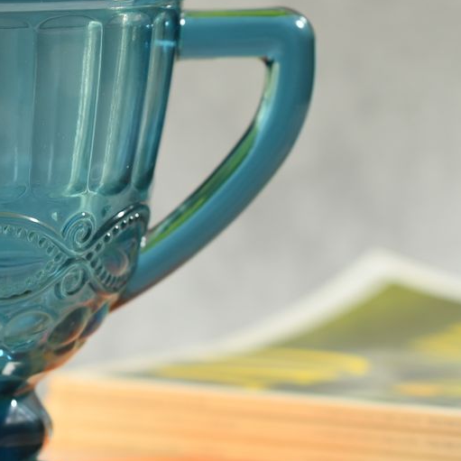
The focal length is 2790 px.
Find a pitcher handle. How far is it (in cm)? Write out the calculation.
Position in the image: (257, 141)
Endpoints: (114, 308), (286, 7)
Size in pixels = √((286 - 114)² + (308 - 7)²) = 347 px
Actual size ≈ 11.3 cm
Depth = focal length · actual size / size in pixels = 2790 · 11.3 / 347 = 90.9 cm
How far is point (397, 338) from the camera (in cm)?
108.6
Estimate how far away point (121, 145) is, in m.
0.872
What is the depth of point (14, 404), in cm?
89.7
